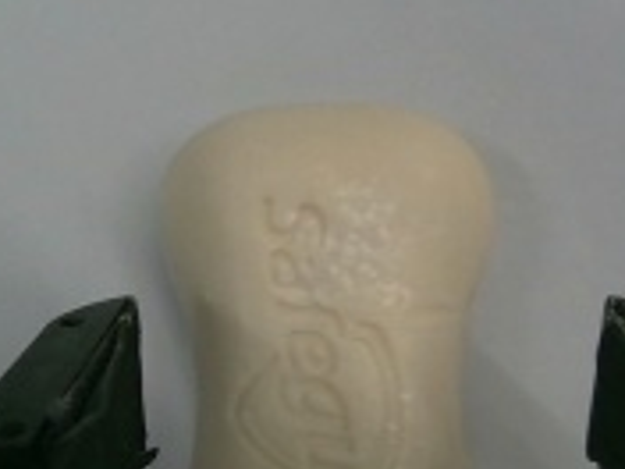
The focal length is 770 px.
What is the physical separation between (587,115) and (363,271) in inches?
2.51

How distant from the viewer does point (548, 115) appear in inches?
5.69

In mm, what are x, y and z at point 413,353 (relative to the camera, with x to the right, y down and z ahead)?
(14, 16, 105)

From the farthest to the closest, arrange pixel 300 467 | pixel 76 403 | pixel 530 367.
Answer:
pixel 530 367 → pixel 300 467 → pixel 76 403

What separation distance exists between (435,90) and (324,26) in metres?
0.02

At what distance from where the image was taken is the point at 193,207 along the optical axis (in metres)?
0.11

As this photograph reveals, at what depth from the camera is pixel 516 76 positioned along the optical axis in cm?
14.6

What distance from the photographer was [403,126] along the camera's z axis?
11.6 centimetres

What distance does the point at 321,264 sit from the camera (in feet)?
0.35

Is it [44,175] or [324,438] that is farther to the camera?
[44,175]

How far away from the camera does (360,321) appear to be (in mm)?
105

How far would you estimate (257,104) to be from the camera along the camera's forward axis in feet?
0.48

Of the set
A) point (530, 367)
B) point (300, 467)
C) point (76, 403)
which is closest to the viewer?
point (76, 403)

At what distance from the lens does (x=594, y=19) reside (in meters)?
0.15

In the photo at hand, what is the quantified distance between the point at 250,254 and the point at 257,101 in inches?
1.82

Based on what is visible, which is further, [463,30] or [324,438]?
[463,30]

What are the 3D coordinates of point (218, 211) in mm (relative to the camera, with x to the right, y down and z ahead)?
(-13, -3, 111)

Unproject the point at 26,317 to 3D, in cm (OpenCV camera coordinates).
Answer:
(-5.1, 1.5, 13.6)

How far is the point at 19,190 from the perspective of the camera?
14.1 centimetres

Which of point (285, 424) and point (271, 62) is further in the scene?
point (271, 62)

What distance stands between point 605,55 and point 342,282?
7.6 centimetres

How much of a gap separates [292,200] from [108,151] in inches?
1.95

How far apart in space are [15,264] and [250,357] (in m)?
0.06
